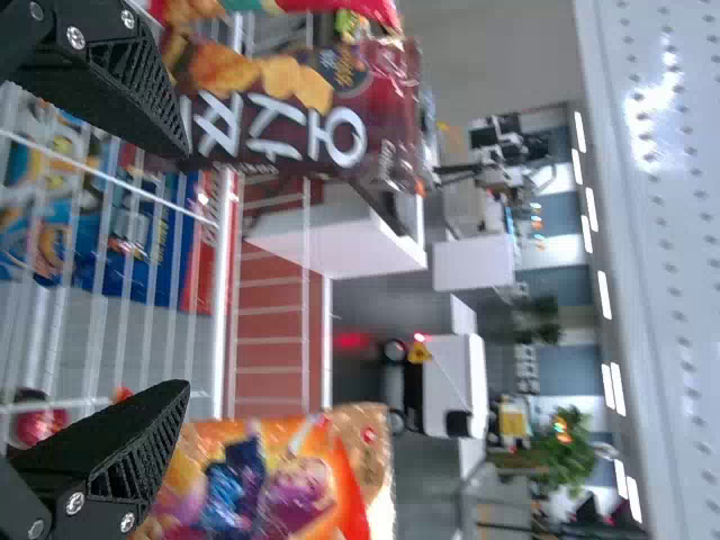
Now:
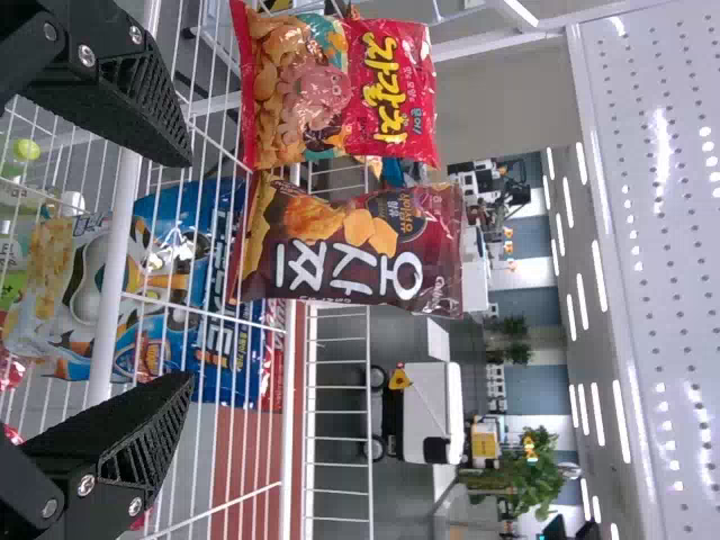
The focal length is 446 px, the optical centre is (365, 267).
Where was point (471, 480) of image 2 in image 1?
[501, 459]
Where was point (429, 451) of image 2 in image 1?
[450, 425]
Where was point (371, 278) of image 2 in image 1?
[298, 138]
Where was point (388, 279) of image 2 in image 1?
[319, 139]
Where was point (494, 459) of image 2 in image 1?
[524, 438]
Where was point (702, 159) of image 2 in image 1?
out of view
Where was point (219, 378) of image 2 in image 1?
[131, 270]
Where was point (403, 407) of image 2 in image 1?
[423, 380]
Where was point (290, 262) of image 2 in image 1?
[198, 119]
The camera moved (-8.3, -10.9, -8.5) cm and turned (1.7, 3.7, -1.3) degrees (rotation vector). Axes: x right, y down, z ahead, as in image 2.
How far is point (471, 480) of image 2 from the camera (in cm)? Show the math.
Same point in image 1: (501, 459)
Lens distortion: small
Without the rotation = (501, 459) rotated by (-1.7, -3.7, 1.3) degrees = (467, 474)
Disparity in y = 474 - 480 = -6 px, too small to triangulate
Depth by eye ≈ 636.8 cm
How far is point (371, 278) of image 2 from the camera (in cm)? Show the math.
Same point in image 1: (298, 138)
Lens distortion: small
Without the rotation = (298, 138) rotated by (-1.7, -3.7, 1.3) degrees = (272, 149)
Disparity in y = 149 - 278 = -129 px
Pixels from centre = 149 - 267 = -118 px
Depth = (focal length * move down - pixels from centre * move ahead) / disparity = (446 * (-10.9) - (-118) * (-8.5)) / (-129) = (-4861.4 - 1003) / (-129) = -5864.4 / (-129) = 45.5 cm
